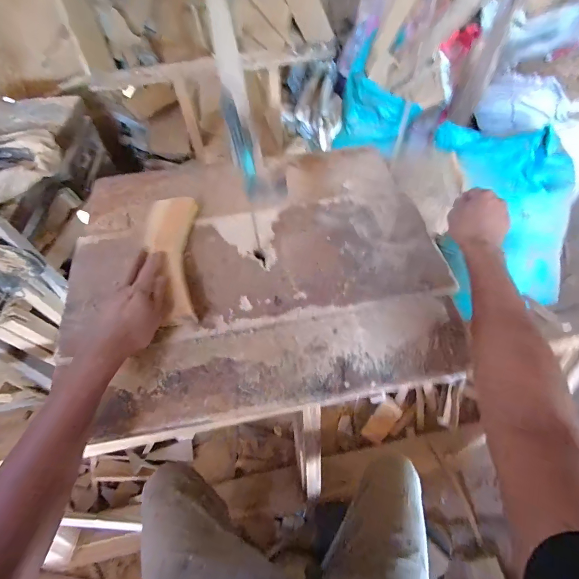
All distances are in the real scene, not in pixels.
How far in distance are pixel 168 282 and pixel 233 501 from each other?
875 millimetres

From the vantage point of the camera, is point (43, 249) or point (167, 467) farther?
point (43, 249)

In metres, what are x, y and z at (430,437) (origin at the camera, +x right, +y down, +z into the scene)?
(0.476, 0.499, 1.112)

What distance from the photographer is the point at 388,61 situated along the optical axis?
1.384 meters

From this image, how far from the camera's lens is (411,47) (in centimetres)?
134.6

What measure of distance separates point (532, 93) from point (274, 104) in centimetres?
87.5

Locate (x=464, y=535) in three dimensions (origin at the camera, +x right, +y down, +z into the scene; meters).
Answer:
(0.505, 0.712, 0.952)

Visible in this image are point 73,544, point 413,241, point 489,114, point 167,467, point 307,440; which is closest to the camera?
point 413,241

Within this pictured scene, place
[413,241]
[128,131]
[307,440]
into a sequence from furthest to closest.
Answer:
[128,131]
[307,440]
[413,241]

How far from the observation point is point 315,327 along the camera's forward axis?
50.0 cm

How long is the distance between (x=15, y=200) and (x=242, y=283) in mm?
707

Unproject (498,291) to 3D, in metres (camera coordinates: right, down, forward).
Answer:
(0.272, 0.002, 0.428)

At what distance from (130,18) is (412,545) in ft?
7.273

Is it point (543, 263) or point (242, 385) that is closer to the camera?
point (242, 385)

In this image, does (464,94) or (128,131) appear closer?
(464,94)

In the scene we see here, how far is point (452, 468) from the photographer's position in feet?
3.401

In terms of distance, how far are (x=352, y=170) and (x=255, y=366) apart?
44.7 cm

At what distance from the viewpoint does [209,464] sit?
1.084 meters

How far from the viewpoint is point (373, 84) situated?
1426 millimetres

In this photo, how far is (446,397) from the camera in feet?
3.643

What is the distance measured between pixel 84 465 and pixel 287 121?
5.537 ft

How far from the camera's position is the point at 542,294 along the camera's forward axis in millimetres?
1143

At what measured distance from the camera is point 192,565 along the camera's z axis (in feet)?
1.735
